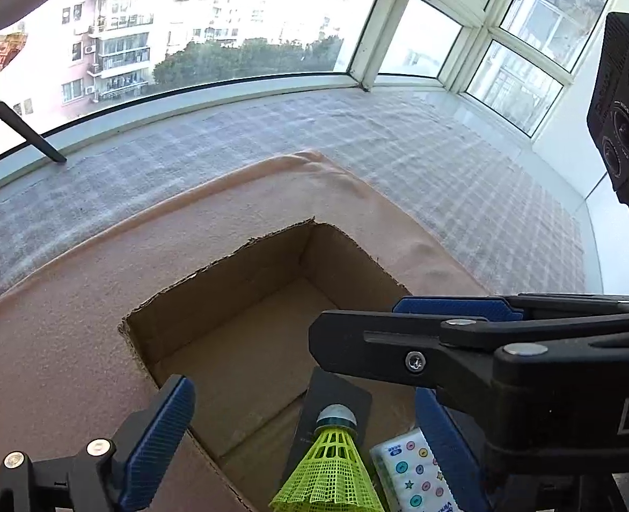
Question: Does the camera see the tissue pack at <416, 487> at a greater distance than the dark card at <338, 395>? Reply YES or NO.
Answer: NO

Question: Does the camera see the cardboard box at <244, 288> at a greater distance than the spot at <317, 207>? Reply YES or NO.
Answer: NO

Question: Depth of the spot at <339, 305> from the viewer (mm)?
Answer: 288

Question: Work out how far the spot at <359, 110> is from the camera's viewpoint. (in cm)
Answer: 69

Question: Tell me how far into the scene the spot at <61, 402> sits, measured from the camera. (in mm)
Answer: 169

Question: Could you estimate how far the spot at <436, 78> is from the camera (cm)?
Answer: 130

